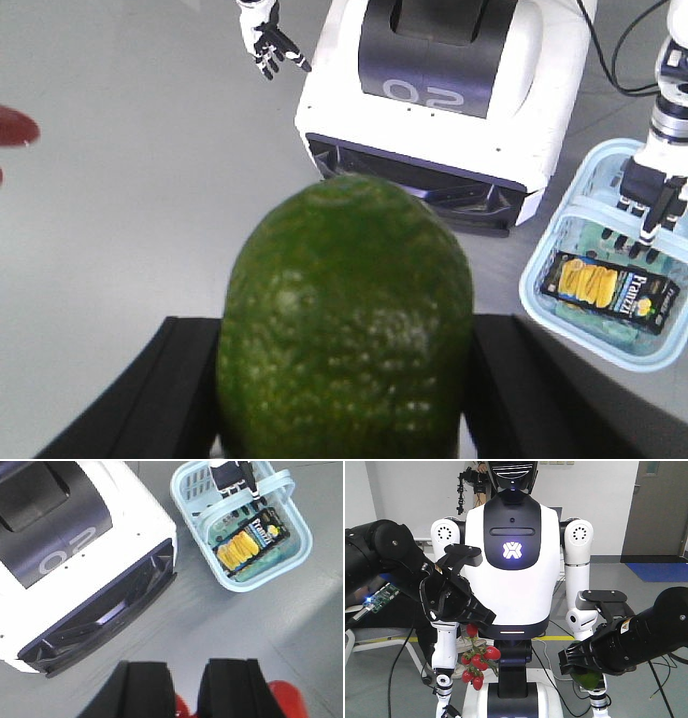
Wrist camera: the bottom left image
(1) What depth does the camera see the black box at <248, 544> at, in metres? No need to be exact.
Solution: The depth is 1.02 m.
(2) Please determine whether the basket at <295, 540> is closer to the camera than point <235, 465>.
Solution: No.
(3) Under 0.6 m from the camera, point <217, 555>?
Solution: No.
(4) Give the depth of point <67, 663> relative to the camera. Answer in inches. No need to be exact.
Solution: Looks like 41 in.
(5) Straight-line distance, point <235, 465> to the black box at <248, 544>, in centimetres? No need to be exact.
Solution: They're about 25 cm apart.
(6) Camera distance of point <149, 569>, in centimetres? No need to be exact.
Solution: Its depth is about 99 cm.
